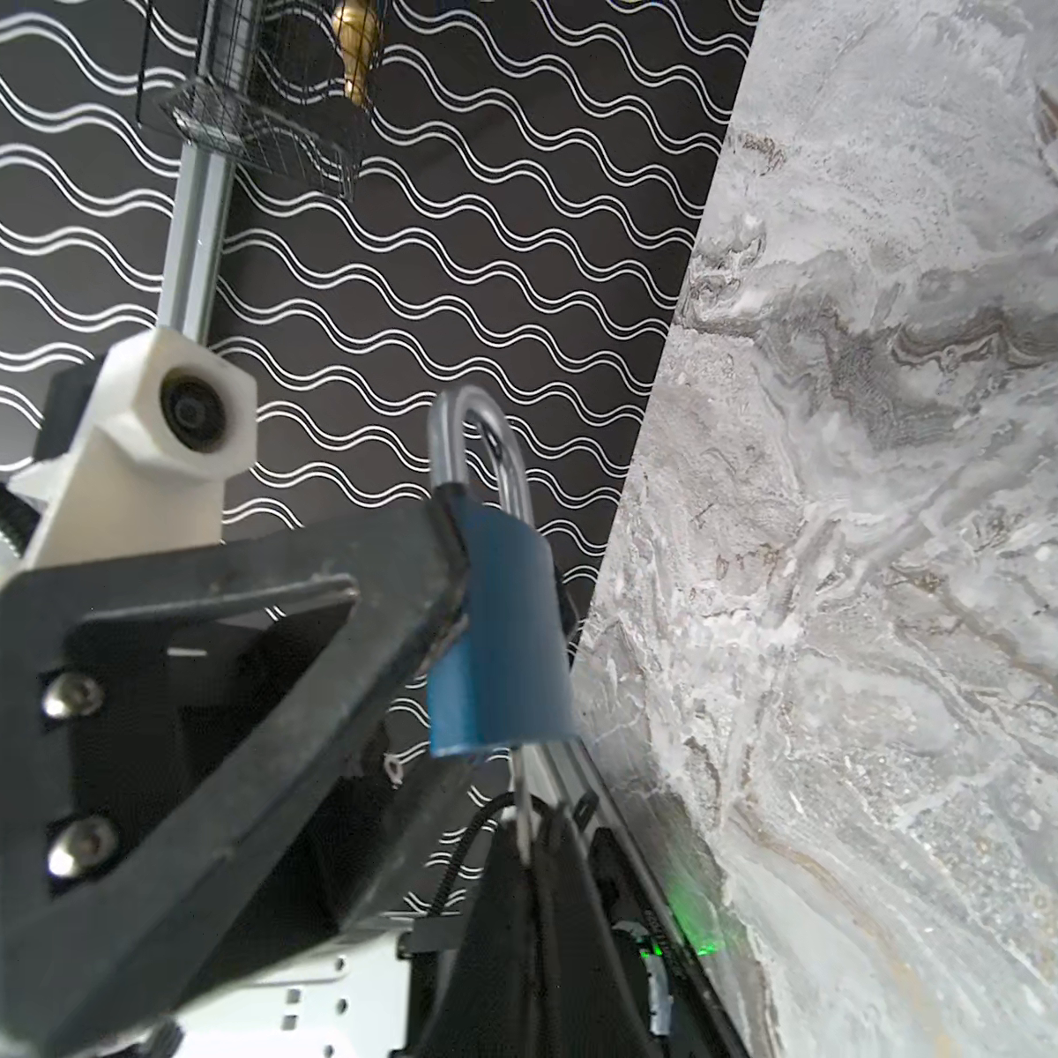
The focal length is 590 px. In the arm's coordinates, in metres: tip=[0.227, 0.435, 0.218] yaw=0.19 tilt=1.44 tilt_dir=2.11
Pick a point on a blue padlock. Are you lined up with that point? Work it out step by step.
Blue padlock: at (500, 696)
Where the gripper would land if lowered straight down: (526, 852)
Offset right in the picture ≈ 0.022 m (as if seen from straight overhead; perspective puts the point's pixel left of the landing spot)
Offset up in the picture ≈ 0.013 m
Picture right, in the arm's axes = (cos(yaw), sin(yaw)) = (cos(0.19), sin(0.19)) = (0.982, 0.189)
Picture up, in the arm's axes = (-sin(yaw), cos(yaw)) = (-0.189, 0.982)
Move = offset right × picture right + offset up × picture up = 0.022 × (0.982, 0.189) + 0.013 × (-0.189, 0.982) = (0.019, 0.017) m
Target = tip + move = (0.227, 0.435) + (0.019, 0.017) = (0.246, 0.452) m
Length of the move = √(0.019² + 0.017²) = 0.025 m
Lined up (within 0.02 m)? 0.025 ≥ 0.02, so no
